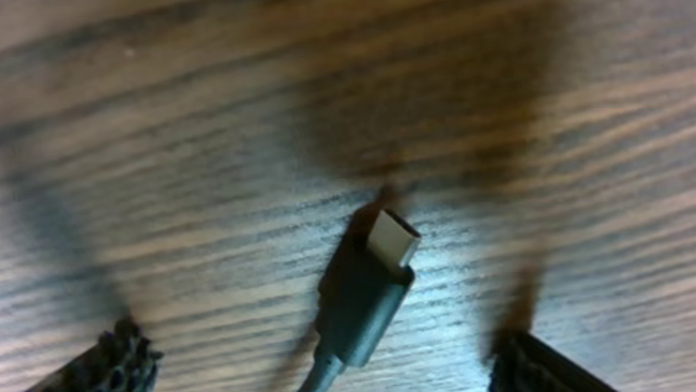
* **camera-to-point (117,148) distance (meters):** 0.071
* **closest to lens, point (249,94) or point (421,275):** point (249,94)
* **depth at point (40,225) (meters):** 0.079
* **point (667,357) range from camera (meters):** 0.103
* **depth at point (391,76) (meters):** 0.065
